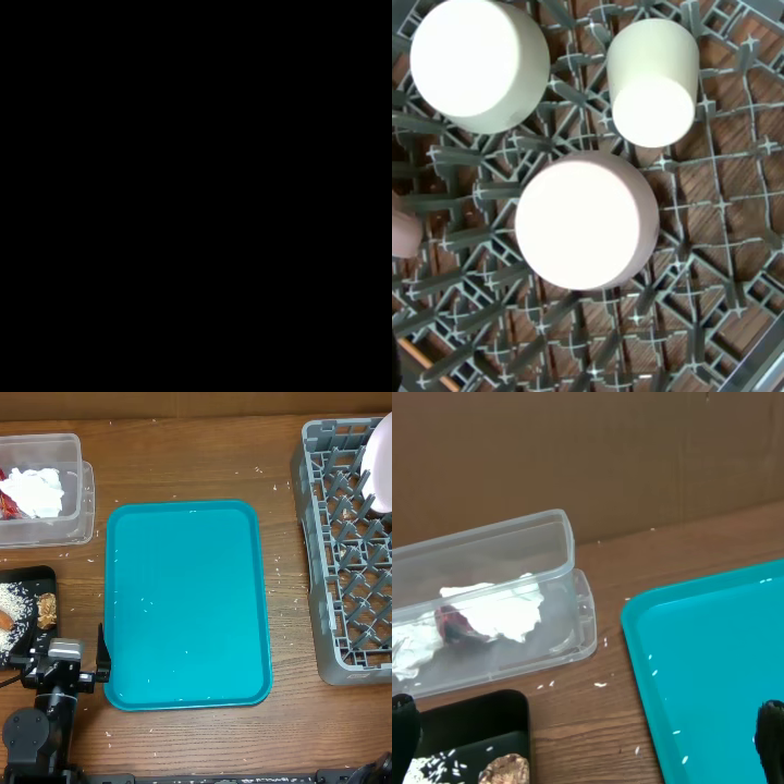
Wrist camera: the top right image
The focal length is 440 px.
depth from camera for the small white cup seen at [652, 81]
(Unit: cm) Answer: 29.2 cm
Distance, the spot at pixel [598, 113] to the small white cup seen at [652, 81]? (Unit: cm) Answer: 12.2 cm
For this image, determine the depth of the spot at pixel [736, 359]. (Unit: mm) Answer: 389 mm
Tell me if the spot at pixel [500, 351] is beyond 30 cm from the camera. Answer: Yes
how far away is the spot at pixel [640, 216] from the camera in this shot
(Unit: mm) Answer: 330 mm
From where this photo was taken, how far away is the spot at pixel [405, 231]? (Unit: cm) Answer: 34.4 cm
